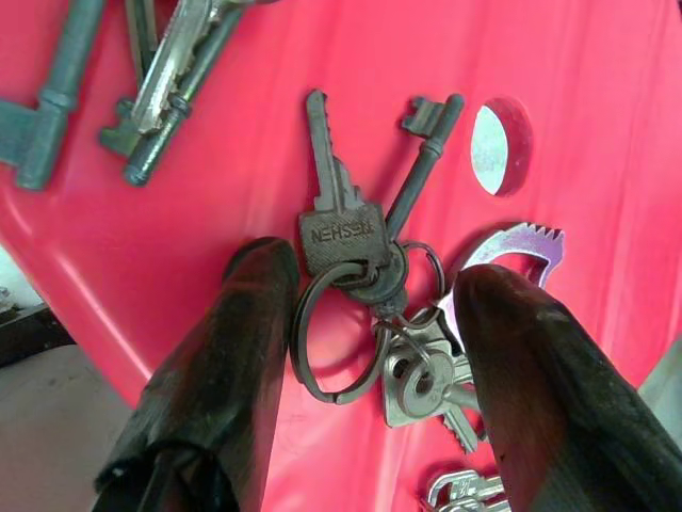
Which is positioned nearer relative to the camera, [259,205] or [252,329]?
[252,329]

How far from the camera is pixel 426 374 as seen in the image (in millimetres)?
122

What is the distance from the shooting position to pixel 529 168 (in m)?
0.15

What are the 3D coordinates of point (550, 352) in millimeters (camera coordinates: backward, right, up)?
(-65, 31, -15)

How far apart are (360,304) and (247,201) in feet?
0.14

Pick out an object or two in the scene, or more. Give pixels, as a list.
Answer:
- steel split ring [303, 333]

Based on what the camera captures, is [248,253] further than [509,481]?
Yes

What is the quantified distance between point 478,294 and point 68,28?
93 millimetres

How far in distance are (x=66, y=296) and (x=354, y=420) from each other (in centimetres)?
7.9

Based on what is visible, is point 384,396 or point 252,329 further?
point 384,396

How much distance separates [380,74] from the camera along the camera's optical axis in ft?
0.37

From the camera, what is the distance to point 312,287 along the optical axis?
0.10 meters

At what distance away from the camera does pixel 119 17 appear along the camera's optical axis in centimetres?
8.4

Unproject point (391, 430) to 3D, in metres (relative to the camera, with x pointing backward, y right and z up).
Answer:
(-0.127, 0.015, -0.053)

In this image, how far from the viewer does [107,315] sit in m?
0.09

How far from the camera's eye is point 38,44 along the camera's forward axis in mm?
79

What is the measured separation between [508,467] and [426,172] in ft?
0.24

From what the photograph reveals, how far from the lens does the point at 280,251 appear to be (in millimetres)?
101
